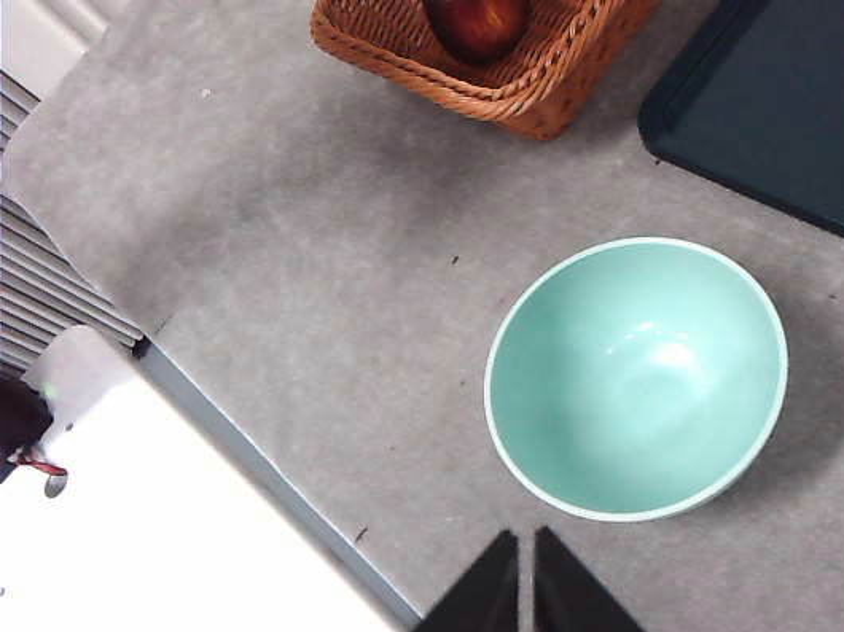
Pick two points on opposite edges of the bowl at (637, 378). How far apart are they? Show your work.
Real size ≈ 11.8 cm
Opposite edges: (486, 379), (785, 379)
Size in the image = 785 - 486 = 299 px
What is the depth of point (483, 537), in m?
0.336
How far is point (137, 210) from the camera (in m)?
0.529
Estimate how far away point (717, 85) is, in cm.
38.3
